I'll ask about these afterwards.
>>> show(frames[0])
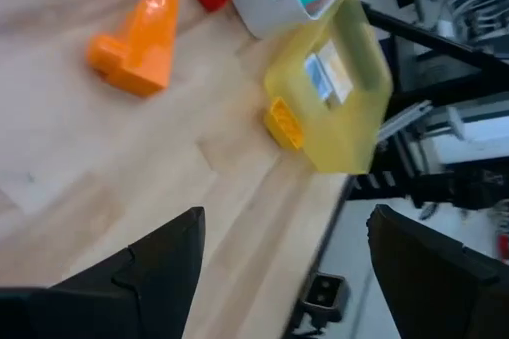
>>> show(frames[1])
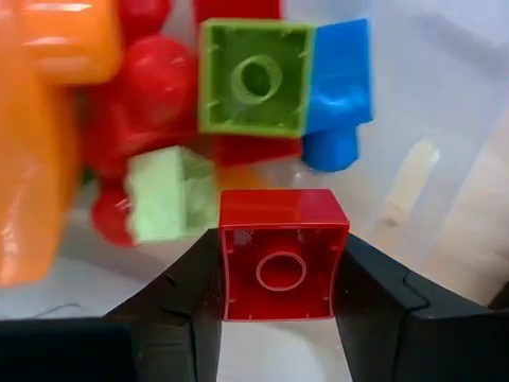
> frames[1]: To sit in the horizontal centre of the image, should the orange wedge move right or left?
right
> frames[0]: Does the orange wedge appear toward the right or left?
left
